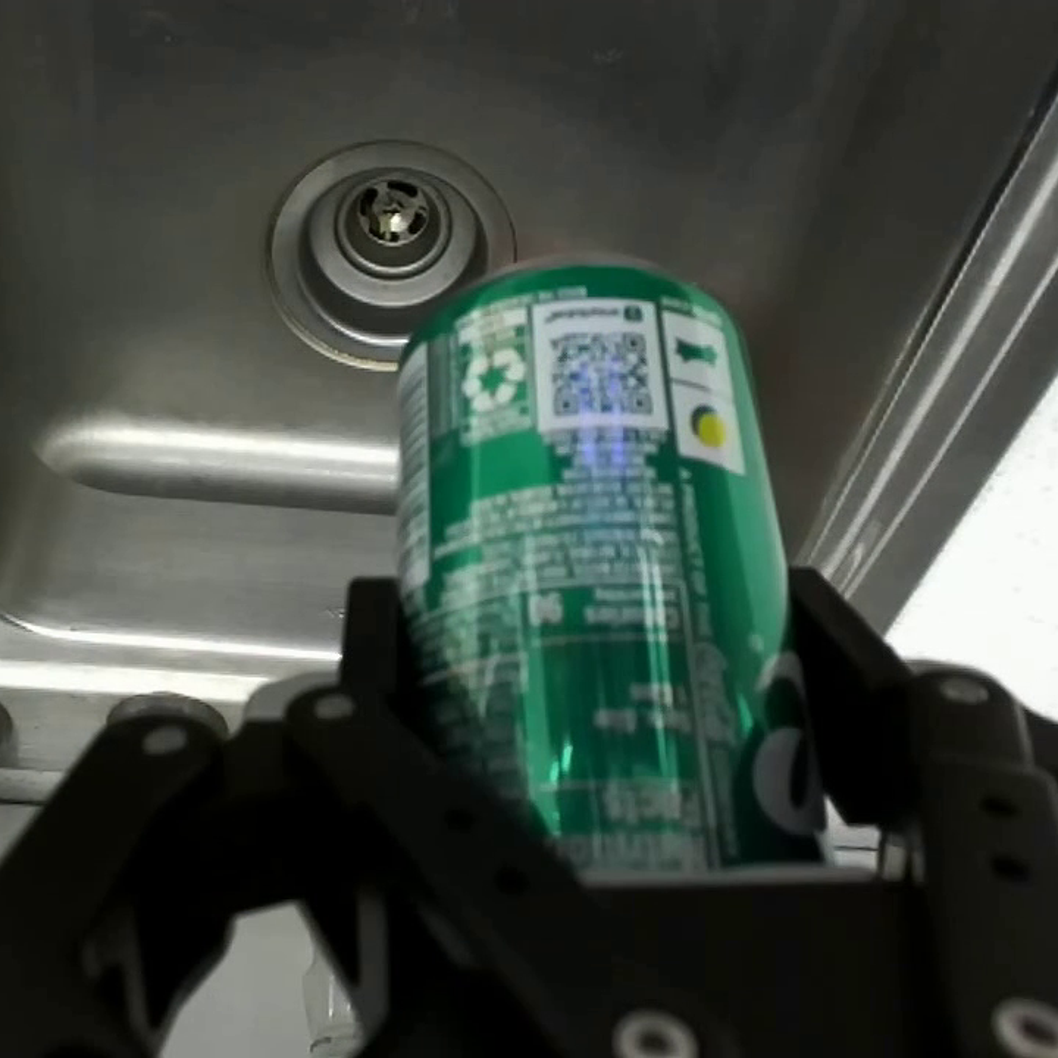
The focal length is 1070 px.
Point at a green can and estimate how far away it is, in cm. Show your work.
Location: (594, 567)
Endpoints: (403, 604), (781, 545)
Apparent size = √((781 - 403)² + (604 - 545)²) = 383 px
Actual size ≈ 5.2 cm
Depth = focal length × actual size / apparent size = 1070 × 5.2 / 383 = 14.5 cm
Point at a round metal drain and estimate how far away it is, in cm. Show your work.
Location: (393, 225)
Endpoints: (291, 325), (464, 164)
Apparent size = √((464 - 291)² + (325 - 164)²) = 236 px
Actual size ≈ 11.3 cm
Depth = focal length × actual size / apparent size = 1070 × 11.3 / 236 = 51.2 cm
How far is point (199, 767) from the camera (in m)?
0.111
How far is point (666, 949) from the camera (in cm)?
8.7
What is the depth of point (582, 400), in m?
0.145
